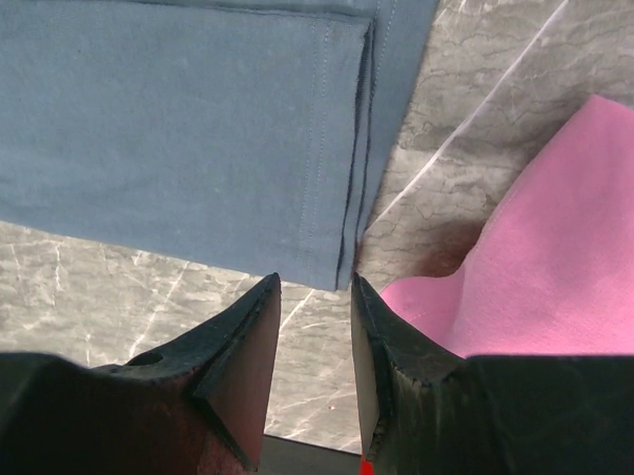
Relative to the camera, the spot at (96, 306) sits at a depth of 31.1 cm.
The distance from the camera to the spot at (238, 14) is 16.9 cm.
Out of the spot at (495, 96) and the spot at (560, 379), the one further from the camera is the spot at (495, 96).
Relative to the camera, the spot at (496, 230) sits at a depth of 17.0 cm.
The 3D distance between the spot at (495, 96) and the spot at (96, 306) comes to 30.0 cm.
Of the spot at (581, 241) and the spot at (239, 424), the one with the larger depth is the spot at (581, 241).
